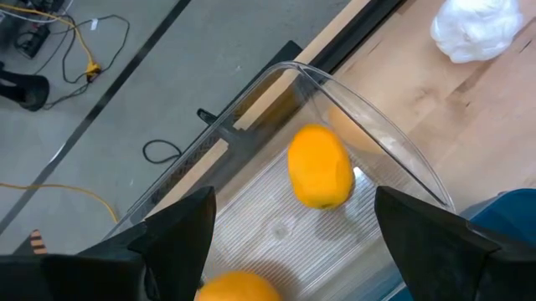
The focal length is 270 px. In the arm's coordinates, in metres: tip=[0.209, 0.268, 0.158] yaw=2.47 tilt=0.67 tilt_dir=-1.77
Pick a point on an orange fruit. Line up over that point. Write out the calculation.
Orange fruit: pixel (321, 174)
Spot straight below the gripper: (340, 211)
Gap right in the image ≈ -0.008 m
Gap up in the image ≈ 0.028 m
Image right, in the arm's axes = (cos(yaw), sin(yaw)) = (cos(2.47), sin(2.47)) = (-0.783, 0.622)
Image up, in the arm's axes = (-sin(yaw), cos(yaw)) = (-0.622, -0.783)
Move = gap right × image right + gap up × image up = -0.008 × (-0.783, 0.622) + 0.028 × (-0.622, -0.783) = (-0.011, -0.027) m
New position = tip + move = (0.209, 0.268) + (-0.011, -0.027) = (0.198, 0.241) m
Length of the move = √((-0.011)² + (-0.027)²) = 0.029 m
Lined up to begin with (within 0.02 m)? 0.029 ≥ 0.02, so no
